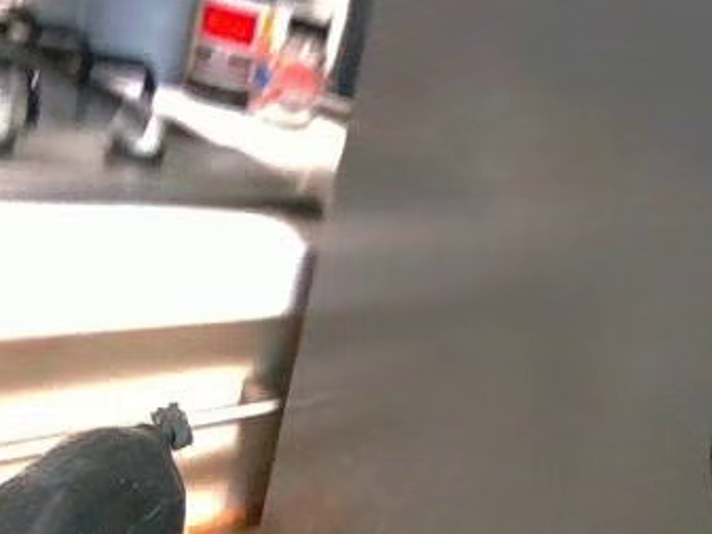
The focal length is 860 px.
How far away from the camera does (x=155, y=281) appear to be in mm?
380

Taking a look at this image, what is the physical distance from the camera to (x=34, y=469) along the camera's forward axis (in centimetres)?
7.9

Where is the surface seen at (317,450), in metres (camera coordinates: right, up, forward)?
(-0.017, -0.086, 0.396)

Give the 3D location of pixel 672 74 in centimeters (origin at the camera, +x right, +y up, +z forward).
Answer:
(9.8, 5.9, 26.9)

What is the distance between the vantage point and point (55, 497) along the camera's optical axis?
0.239ft

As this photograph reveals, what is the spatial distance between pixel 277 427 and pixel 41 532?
1.255 feet

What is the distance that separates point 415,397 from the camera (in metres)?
0.352

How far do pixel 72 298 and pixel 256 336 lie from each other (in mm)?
102

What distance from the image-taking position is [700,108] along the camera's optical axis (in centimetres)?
26.3

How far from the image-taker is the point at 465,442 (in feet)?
1.094

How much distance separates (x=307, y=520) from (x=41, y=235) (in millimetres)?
176

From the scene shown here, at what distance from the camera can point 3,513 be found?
0.234 feet

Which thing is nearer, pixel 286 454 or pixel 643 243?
pixel 643 243

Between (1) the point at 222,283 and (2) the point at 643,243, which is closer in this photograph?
(2) the point at 643,243

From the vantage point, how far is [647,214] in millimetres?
276

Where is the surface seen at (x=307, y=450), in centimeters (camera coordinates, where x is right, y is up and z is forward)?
(-2.2, -8.7, 40.1)

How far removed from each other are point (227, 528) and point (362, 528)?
9.7 centimetres

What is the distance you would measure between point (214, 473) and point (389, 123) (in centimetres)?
20.0

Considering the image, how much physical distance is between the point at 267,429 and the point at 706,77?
10.82 inches

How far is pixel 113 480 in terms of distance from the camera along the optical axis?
79 millimetres
